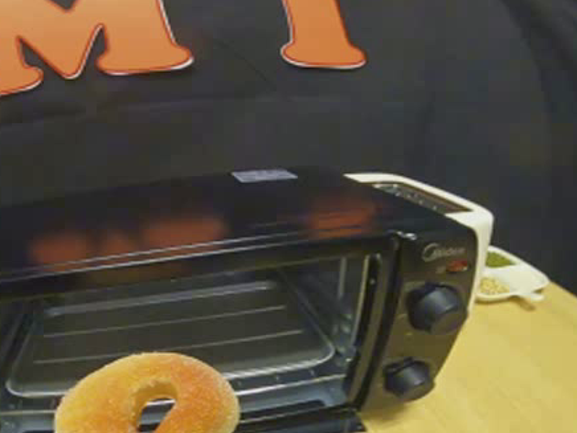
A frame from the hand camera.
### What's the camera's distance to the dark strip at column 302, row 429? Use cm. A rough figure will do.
27

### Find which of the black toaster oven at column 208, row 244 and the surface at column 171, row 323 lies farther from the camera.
surface at column 171, row 323

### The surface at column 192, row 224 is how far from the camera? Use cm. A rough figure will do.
27

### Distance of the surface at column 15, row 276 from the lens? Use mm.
193

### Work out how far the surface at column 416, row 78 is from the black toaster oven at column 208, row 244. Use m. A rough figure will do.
0.80

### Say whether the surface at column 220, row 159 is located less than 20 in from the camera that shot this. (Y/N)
N

